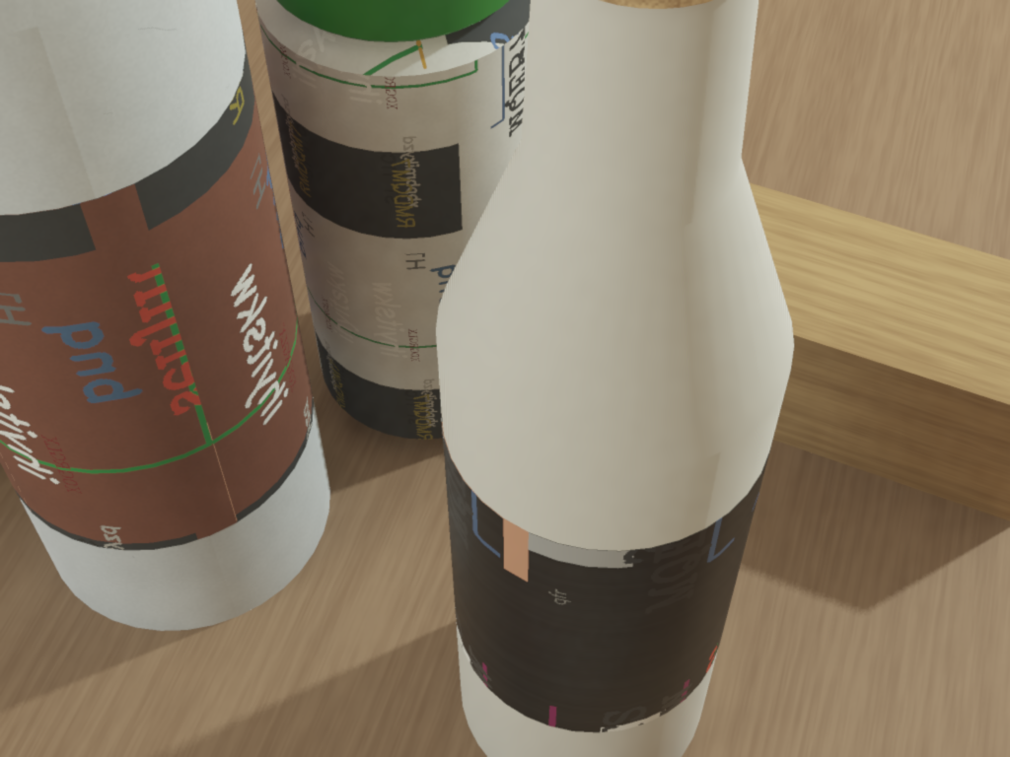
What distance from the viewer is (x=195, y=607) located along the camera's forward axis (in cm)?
34.1

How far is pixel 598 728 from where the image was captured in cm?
28.7

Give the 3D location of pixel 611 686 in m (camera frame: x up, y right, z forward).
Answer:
(-0.061, 0.021, 0.271)

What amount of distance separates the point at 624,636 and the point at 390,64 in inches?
4.82

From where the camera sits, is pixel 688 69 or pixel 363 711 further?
pixel 363 711

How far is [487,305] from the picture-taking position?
209 millimetres

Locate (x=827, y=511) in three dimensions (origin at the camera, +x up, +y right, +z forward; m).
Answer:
(-0.036, 0.087, 0.370)

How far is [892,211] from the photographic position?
43.9 cm

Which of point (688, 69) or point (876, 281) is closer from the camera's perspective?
point (688, 69)

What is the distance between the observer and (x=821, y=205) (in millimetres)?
377

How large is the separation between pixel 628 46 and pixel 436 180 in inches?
5.45

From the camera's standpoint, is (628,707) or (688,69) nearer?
(688,69)

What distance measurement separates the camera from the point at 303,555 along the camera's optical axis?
14.04 inches

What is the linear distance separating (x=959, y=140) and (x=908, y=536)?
0.528 ft

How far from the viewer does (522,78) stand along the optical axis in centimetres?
29.6

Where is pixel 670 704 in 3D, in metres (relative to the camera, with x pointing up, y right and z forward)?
(-0.069, 0.035, 0.289)

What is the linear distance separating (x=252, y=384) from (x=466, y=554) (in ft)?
0.218

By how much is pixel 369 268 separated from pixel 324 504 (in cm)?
7.3

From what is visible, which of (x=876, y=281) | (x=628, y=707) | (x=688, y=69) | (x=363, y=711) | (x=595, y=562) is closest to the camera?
(x=688, y=69)

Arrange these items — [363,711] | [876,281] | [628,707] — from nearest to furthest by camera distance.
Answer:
[628,707], [363,711], [876,281]

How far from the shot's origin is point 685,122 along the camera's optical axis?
17.6 cm

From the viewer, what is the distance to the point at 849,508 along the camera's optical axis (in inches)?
14.57

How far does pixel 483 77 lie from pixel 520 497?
0.334ft
